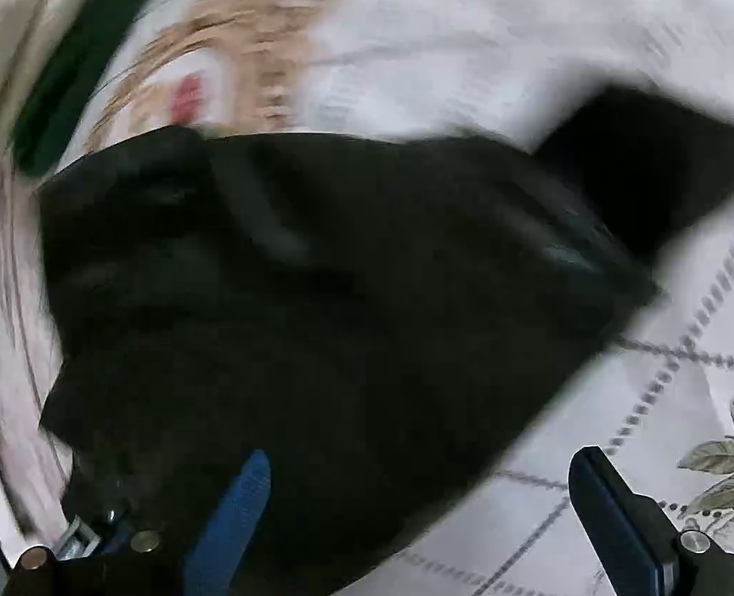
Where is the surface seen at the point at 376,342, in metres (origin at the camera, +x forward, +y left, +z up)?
(0.207, -0.004, -0.021)

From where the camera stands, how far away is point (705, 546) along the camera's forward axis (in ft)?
0.193

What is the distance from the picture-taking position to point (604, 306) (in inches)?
6.69

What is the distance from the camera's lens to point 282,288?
225 mm

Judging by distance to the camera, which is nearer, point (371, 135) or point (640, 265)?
point (640, 265)

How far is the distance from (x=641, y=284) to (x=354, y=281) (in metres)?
0.133

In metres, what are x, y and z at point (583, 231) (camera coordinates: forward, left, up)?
(0.169, -0.091, 0.030)

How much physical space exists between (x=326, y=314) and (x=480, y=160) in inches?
4.10

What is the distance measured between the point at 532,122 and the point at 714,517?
21.1cm

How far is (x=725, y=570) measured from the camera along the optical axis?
0.166 ft

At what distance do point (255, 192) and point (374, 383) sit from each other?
0.395ft

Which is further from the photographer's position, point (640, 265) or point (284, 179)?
point (284, 179)

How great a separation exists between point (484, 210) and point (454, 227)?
0.051ft

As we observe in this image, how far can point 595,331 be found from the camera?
0.173 metres

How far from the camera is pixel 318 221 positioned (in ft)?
0.711

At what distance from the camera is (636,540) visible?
0.067 m

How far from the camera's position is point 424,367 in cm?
19.9

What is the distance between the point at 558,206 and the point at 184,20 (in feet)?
1.154

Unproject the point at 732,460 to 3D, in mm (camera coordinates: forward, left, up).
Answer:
(141, -169, -73)

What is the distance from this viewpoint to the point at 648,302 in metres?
0.163
